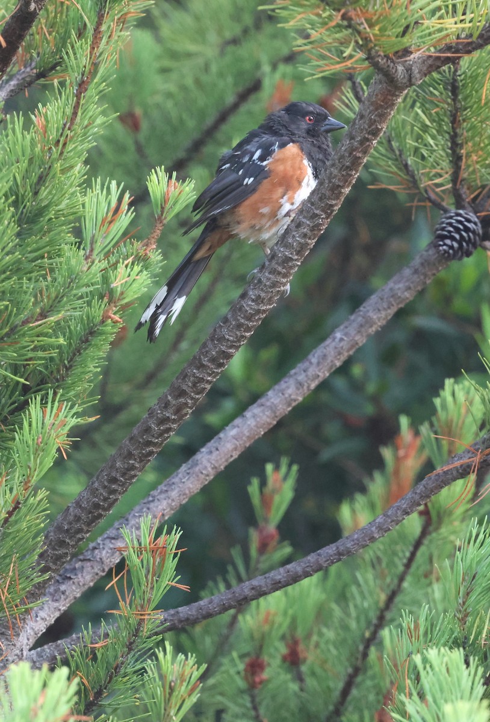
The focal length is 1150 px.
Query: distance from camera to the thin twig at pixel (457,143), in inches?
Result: The camera is 28.3 inches from the thin twig at pixel (457,143).
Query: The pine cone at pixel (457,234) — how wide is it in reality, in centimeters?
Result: The pine cone at pixel (457,234): about 3.3 centimeters.
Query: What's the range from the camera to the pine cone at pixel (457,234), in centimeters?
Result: It's 72.8 centimeters away.
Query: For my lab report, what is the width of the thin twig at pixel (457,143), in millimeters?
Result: 8 millimeters
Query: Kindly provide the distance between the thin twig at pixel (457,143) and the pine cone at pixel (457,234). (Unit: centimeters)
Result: Estimated: 5.7 centimeters.
